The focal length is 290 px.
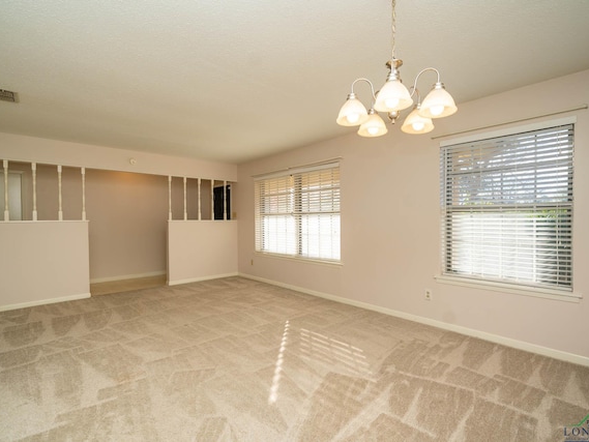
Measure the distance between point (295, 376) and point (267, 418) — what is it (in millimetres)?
530

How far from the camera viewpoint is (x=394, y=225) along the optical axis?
3.74m

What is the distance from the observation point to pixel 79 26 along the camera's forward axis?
195 cm

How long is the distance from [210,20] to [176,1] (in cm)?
22

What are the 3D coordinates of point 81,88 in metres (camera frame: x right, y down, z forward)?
(-2.02, -1.26, 2.85)

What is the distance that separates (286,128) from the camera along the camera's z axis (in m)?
4.07

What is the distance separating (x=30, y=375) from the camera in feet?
8.05

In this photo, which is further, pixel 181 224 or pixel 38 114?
pixel 181 224

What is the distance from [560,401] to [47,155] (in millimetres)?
6657

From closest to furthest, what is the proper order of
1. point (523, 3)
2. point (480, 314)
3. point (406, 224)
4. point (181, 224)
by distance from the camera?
point (523, 3) < point (480, 314) < point (406, 224) < point (181, 224)

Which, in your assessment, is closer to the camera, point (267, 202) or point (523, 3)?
point (523, 3)

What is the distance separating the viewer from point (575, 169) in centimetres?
248

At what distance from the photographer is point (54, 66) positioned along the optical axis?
8.05ft

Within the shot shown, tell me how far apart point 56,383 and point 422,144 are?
4160 mm

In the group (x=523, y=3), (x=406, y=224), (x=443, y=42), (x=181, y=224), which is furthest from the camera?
(x=181, y=224)

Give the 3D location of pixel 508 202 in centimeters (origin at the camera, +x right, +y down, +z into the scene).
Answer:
(213, -18, 283)

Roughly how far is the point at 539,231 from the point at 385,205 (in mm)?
1630

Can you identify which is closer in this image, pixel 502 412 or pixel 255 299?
pixel 502 412

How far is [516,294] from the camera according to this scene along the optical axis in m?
2.79

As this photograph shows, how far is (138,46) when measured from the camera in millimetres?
2153

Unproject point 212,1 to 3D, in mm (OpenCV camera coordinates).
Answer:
(-469, -1269, 1706)

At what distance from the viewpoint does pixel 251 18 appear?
6.04ft

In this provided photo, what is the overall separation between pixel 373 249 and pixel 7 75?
416cm
